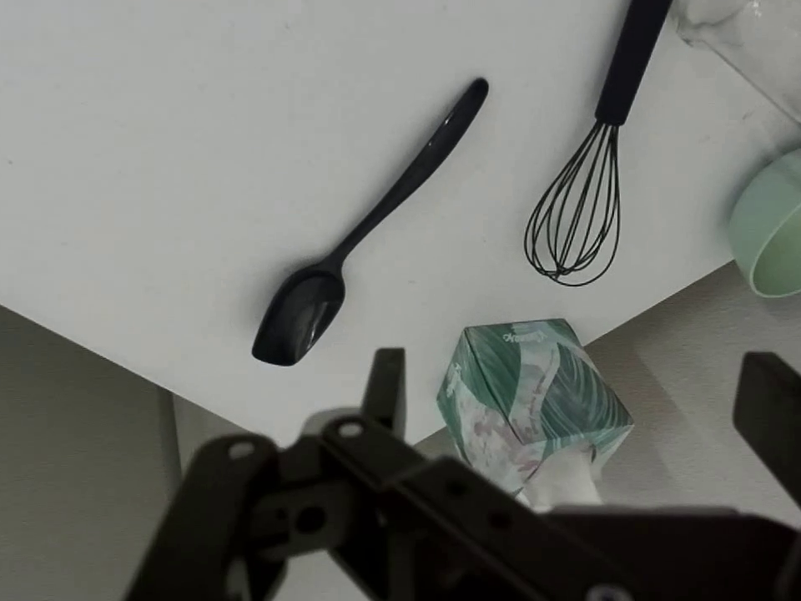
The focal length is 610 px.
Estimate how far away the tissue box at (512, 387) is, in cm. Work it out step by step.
Physical size ≈ 13.8 cm
Opposite edges: (471, 327), (557, 453)
Size in pixels = √((557 − 471)² + (453 − 327)²) = 153 px
Distance from the camera = focal length × physical size / size in pixels = 610 × 13.8 / 153 = 55.0 cm
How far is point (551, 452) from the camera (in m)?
0.494
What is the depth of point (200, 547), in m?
0.085
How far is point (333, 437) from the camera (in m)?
0.113
